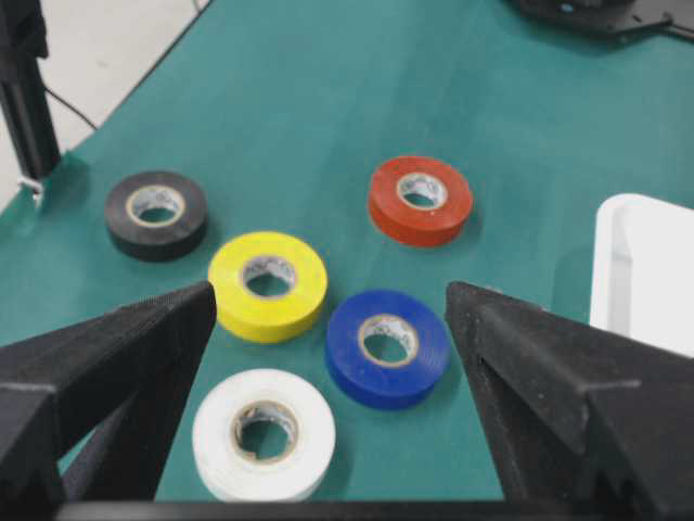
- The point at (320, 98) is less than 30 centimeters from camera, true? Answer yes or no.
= No
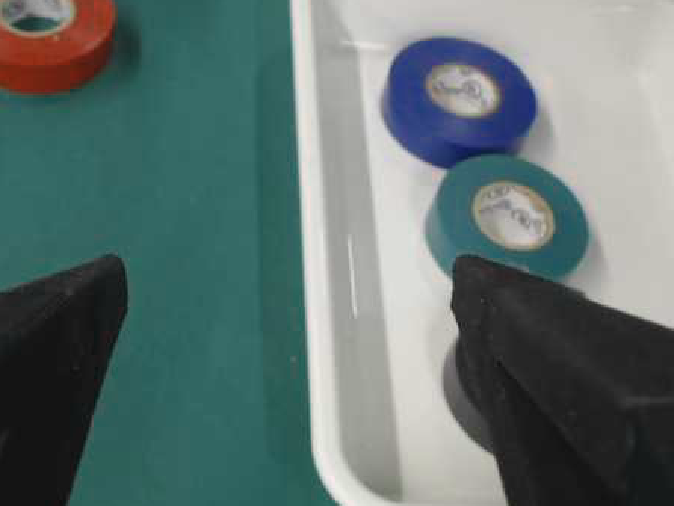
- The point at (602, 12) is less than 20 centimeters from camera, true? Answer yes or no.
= No
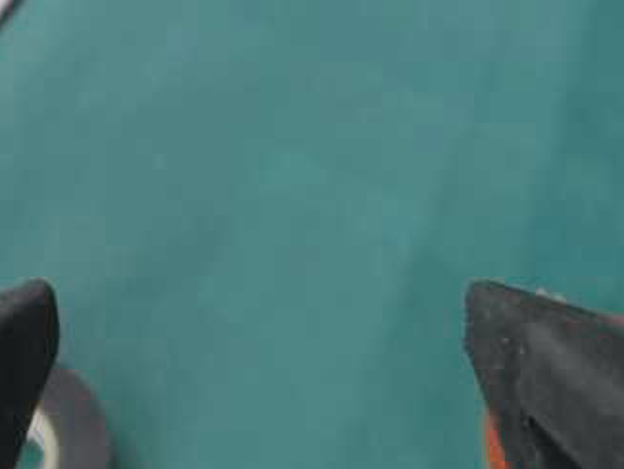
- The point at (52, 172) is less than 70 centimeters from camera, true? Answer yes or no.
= Yes
